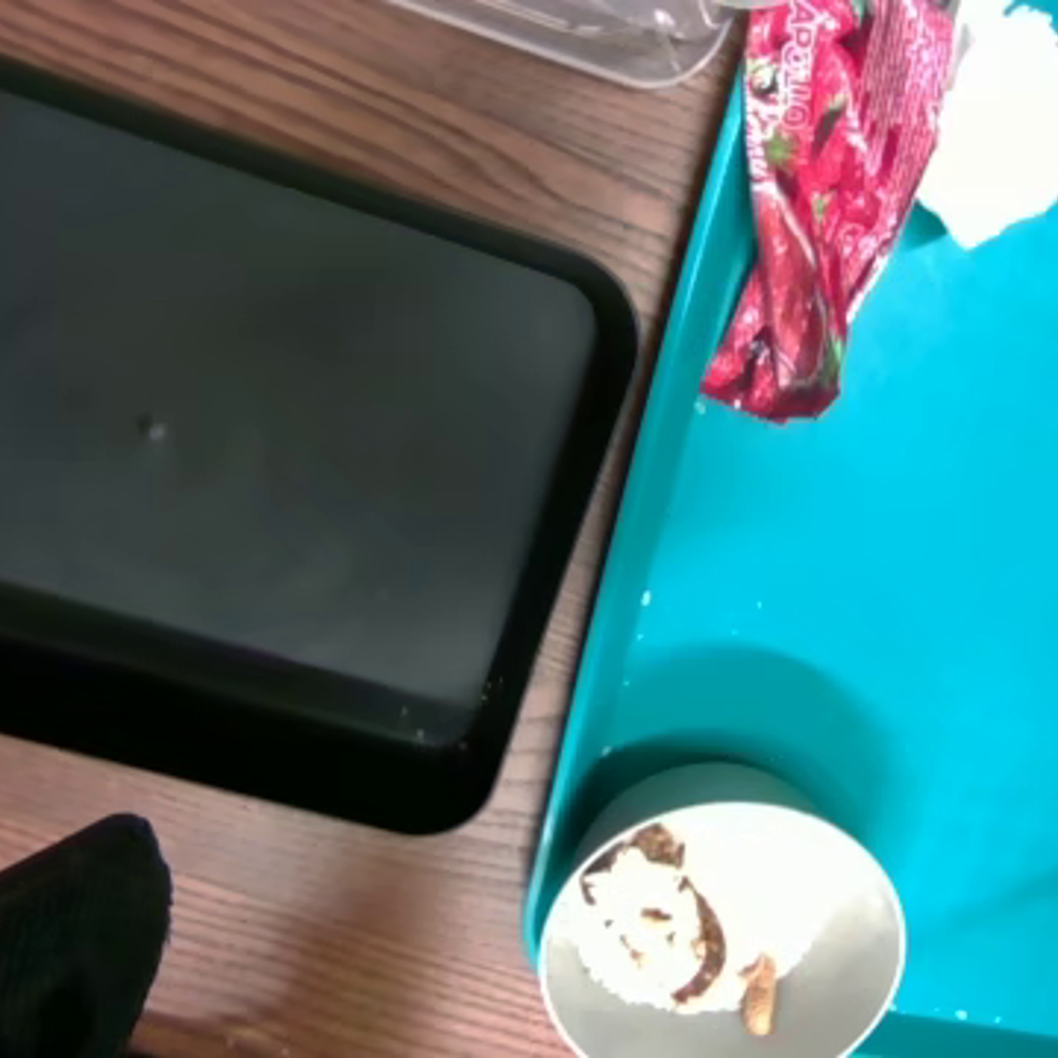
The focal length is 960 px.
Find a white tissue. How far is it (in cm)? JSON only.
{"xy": [1030, 77], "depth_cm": 25.1}
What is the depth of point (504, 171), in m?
0.283
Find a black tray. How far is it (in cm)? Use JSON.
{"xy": [148, 407], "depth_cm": 29.5}
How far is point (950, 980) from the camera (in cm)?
38.1
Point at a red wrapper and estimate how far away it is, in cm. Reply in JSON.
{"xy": [847, 57], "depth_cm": 25.3}
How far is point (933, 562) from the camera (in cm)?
32.7
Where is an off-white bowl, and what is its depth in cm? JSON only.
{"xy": [724, 803], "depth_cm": 30.8}
